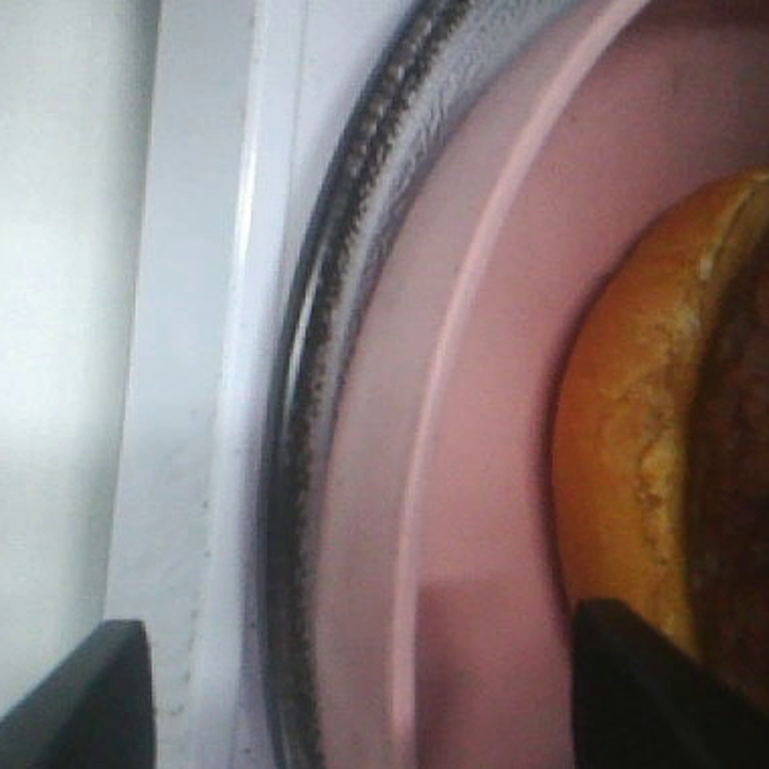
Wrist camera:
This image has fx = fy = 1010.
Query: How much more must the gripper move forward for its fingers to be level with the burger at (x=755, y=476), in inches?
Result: Roughly 1.0 inches
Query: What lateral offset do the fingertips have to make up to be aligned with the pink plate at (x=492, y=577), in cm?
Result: Right by 2.4 centimeters
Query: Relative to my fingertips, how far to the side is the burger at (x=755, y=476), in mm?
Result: Right by 56 millimeters
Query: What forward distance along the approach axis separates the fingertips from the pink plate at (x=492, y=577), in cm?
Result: Roughly 4.5 centimeters
